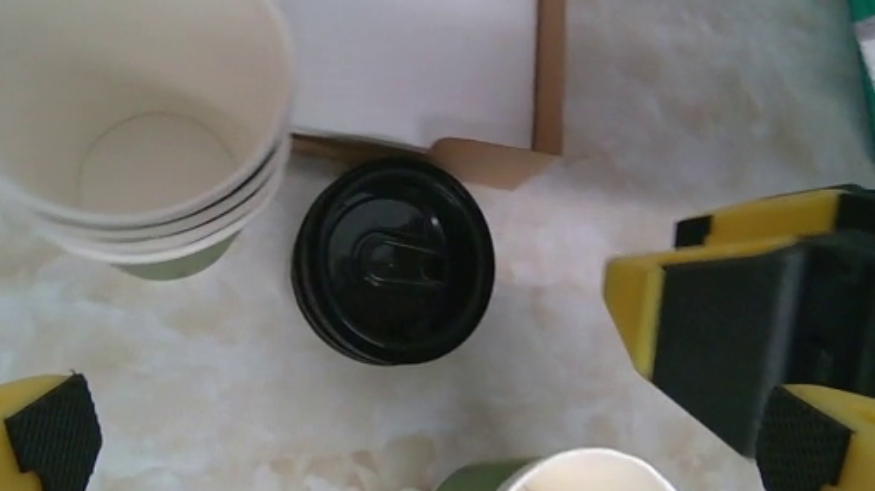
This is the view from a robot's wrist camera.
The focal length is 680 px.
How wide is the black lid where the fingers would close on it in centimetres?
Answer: 9.1 cm.
